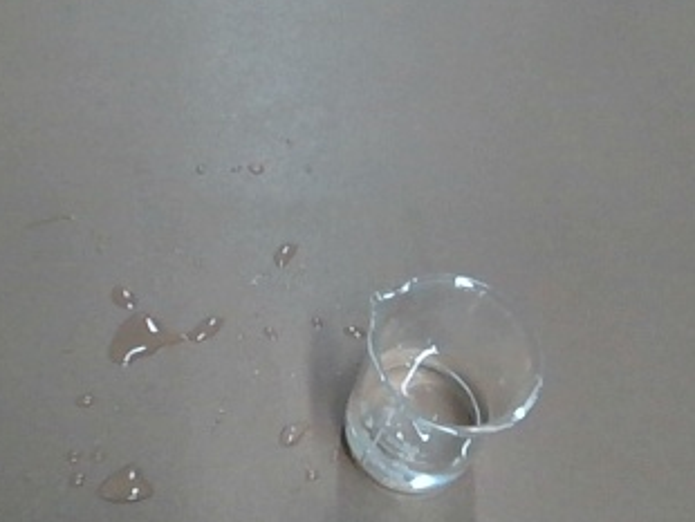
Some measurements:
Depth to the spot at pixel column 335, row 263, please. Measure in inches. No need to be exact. about 13 in
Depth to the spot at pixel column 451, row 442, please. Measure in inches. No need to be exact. about 11 in
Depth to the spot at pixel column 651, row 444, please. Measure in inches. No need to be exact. about 12 in
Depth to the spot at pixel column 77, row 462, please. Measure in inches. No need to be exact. about 10 in
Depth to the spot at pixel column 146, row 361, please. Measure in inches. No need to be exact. about 11 in
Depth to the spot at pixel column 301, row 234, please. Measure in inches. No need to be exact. about 13 in
